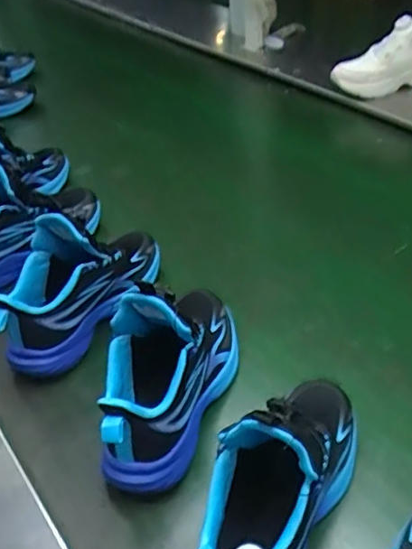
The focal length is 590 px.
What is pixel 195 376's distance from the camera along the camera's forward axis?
552mm

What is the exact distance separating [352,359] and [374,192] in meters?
0.39

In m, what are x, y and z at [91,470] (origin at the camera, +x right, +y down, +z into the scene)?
(-0.107, 0.185, 0.564)

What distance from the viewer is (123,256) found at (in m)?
0.70

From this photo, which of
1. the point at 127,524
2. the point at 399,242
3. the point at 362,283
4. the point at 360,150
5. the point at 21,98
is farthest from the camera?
the point at 21,98

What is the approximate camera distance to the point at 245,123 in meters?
1.21

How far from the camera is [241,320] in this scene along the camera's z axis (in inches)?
27.39

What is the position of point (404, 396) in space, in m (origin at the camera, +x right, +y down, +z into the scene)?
(0.198, 0.122, 0.584)

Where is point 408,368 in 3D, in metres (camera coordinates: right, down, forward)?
(0.211, 0.098, 0.606)

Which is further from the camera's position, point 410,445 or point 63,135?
point 63,135

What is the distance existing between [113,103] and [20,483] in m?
0.99

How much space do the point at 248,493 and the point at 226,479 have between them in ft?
0.12

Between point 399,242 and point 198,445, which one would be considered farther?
point 399,242

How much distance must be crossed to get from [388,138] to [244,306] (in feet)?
1.78

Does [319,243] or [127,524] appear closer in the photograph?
[127,524]

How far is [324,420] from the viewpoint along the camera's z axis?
0.52 metres

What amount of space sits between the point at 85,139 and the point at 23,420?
0.81 metres

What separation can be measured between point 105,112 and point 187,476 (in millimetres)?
974

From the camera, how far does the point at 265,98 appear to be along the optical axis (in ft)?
4.19

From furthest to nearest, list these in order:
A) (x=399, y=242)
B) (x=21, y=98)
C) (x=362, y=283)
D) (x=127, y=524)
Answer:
1. (x=21, y=98)
2. (x=399, y=242)
3. (x=362, y=283)
4. (x=127, y=524)

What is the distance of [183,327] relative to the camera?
0.52m

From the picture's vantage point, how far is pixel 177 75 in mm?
1351

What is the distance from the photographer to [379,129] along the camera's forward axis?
43.11 inches
